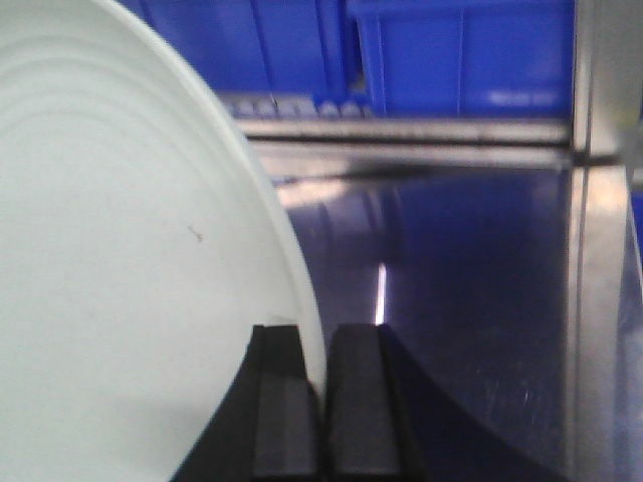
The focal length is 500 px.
How far is the steel table seen at (462,301) from where the picture was taken? A rough figure will do. Around 0.47 m.
So which is further, the green plate seen at (122,261) or the spot at (523,239)? The spot at (523,239).
Okay, the spot at (466,449) versus the spot at (592,249): which one's closer to the camera? The spot at (466,449).
What's the spatial distance between the steel table seen at (462,301) and the green plate seen at (122,261)? A rough figure will do. Around 0.37 m.
Could you estimate how far the spot at (141,249) is from the camera? A rough figure will do. Around 0.15 m.
which one is more distant the spot at (311,322) or the spot at (97,308) The spot at (97,308).
In this picture, how far from the camera is the spot at (310,73)? A rough figure will do. Around 0.74 m.
